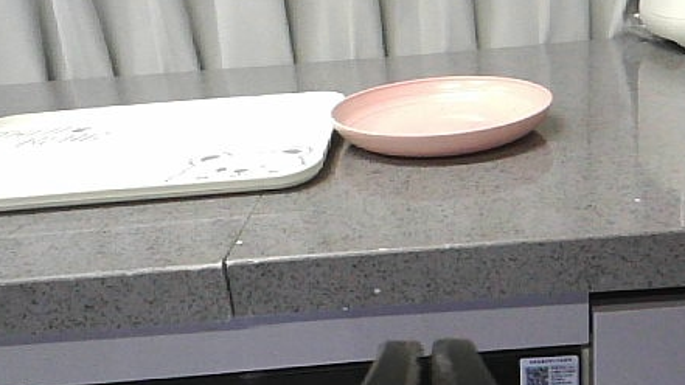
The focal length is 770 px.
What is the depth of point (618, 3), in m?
1.048
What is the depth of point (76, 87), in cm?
103.1
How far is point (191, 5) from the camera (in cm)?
106.1
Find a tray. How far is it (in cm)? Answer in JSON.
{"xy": [247, 143], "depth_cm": 69.1}
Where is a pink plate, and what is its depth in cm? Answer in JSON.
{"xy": [437, 117], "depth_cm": 72.2}
